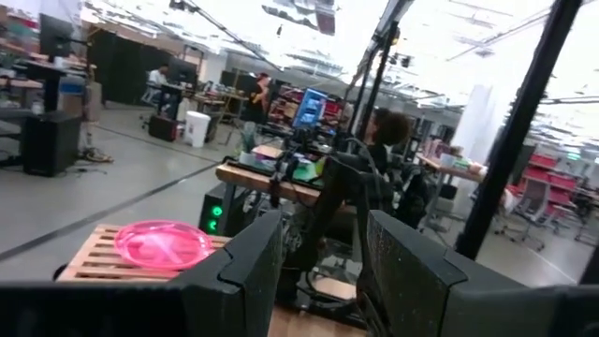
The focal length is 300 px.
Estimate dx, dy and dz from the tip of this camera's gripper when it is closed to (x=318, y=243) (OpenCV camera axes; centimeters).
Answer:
(2.9, 14.5, 57.1)

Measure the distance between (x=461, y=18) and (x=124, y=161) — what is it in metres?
4.982

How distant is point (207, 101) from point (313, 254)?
5.404 meters

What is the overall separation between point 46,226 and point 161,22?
4.376 meters

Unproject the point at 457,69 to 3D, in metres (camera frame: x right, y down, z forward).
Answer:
(2.414, -1.566, 4.656)

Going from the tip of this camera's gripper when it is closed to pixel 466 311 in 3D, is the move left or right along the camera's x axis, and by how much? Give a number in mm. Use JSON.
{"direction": "right", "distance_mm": 19}

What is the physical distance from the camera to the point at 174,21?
532.1 cm

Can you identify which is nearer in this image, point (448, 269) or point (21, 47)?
point (448, 269)

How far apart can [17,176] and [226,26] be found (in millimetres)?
3817

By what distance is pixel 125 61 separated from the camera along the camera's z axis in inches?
215.83

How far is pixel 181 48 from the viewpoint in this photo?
17.791 feet

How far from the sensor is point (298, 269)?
728 mm

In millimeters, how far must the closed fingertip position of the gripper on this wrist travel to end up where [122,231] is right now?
536

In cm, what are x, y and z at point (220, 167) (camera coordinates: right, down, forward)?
(-49.6, -2.3, 185.8)

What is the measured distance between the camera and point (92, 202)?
107.41 inches

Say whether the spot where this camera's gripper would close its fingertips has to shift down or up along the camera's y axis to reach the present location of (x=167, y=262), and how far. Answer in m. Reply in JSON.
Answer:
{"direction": "down", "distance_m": 0.129}

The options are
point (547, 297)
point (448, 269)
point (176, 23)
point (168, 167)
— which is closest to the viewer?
point (547, 297)

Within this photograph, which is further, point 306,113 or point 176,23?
point 176,23

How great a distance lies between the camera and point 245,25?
5.222 meters

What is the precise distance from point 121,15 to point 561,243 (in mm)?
8573

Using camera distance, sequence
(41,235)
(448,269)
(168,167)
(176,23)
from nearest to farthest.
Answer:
(448,269) < (41,235) < (168,167) < (176,23)

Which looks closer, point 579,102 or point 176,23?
point 579,102

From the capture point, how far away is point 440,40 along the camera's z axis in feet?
15.123

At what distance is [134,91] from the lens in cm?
555.6

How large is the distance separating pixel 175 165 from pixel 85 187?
1.442 metres

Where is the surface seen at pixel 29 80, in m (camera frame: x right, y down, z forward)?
(-2.539, -0.848, 2.799)

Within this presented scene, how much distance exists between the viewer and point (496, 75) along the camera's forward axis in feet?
14.436
